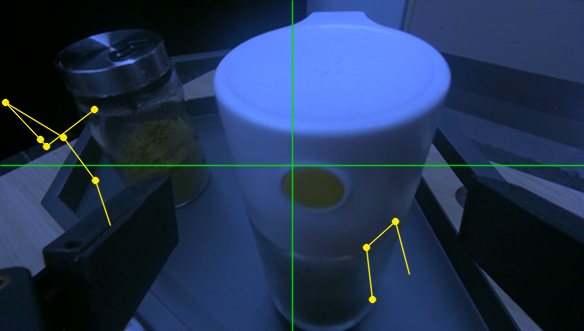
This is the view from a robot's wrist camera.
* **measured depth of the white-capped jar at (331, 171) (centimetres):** 8
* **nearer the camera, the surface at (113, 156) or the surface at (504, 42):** surface at (113, 156)
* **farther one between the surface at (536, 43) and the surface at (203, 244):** surface at (536, 43)
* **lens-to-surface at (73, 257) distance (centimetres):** 6
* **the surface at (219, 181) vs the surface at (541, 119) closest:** surface at (219, 181)
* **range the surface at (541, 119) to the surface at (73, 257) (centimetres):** 189
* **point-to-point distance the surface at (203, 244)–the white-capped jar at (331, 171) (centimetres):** 14
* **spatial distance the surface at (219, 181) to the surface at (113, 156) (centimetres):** 7
